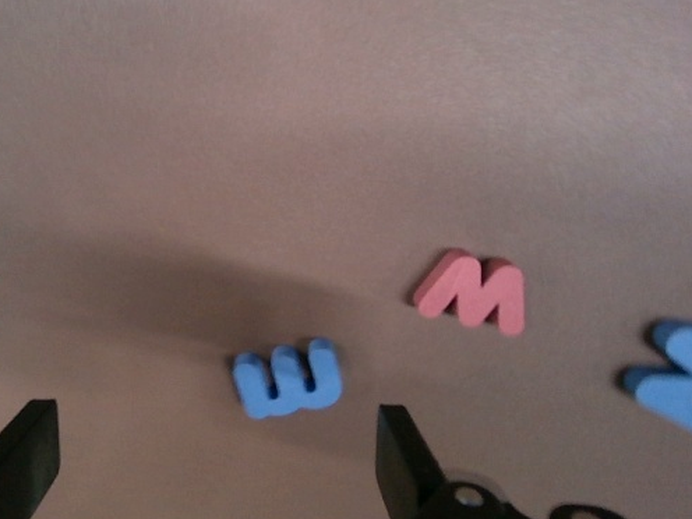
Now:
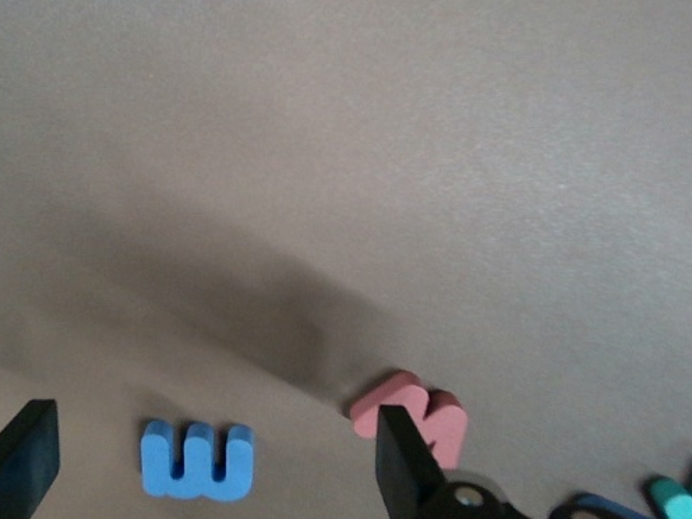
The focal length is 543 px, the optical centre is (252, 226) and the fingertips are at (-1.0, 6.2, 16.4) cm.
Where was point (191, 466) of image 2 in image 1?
[283, 384]
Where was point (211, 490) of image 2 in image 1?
[307, 401]
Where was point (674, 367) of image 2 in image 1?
out of view
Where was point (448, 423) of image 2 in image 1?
[506, 284]
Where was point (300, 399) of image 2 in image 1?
[363, 300]
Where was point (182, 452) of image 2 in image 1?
[272, 374]
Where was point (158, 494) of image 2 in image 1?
[262, 416]
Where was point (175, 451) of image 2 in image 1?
[265, 375]
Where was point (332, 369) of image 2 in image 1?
[385, 265]
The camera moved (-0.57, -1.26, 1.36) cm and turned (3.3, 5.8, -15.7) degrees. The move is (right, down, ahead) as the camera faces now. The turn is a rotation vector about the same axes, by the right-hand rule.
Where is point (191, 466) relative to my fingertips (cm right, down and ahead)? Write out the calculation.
Match in image 1: (283, 384)
Lens distortion: small
Without the rotation = (283, 384) rotated by (-3.3, -5.8, 15.7) degrees = (179, 414)
Shift in y = 414 - 466 = -52 px
Pixels from centre = 414 - 226 = 188 px
Depth = (focal length * move down - pixels from centre * move ahead) / shift = (543 * (-1.26) - 188 * 1.36) / (-52) = (-684.18 - 255.68) / (-52) = -939.86 / (-52) = 18.1 cm
Right of the camera = (x - centre x) * depth / focal length = (191 - 252) * 18.1 / 543 = -2.0 cm
Down from the camera = (y - centre y) * depth / focal length = (466 - 226) * 18.1 / 543 = 8.0 cm
From the fingertips = (right, down, depth) - fingertips = (-2.0, 8.0, 18.1) - (-1.0, 6.2, 16.4) = (-1.0, 1.8, 1.7) cm
Between the fingers? no
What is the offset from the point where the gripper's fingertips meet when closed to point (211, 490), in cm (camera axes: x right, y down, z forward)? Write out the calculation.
Match in image 1: (307, 401)
Lens distortion: small
Without the rotation = (307, 401) rotated by (-3.3, -5.8, 15.7) degrees = (198, 437)
Shift in y = 437 - 490 = -53 px
Pixels from centre = 437 - 226 = 211 px
Depth = (focal length * move down - pixels from centre * move ahead) / shift = (543 * (-1.26) - 211 * 1.36) / (-53) = (-684.18 - 286.96) / (-53) = -971.14 / (-53) = 18.3 cm
Right of the camera = (x - centre x) * depth / focal length = (211 - 252) * 18.3 / 543 = -1.4 cm
Down from the camera = (y - centre y) * depth / focal length = (490 - 226) * 18.3 / 543 = 8.9 cm
From the fingertips = (right, down, depth) - fingertips = (-1.4, 8.9, 18.3) - (-1.0, 6.2, 16.4) = (-0.4, 2.7, 1.9) cm
Between the fingers? no
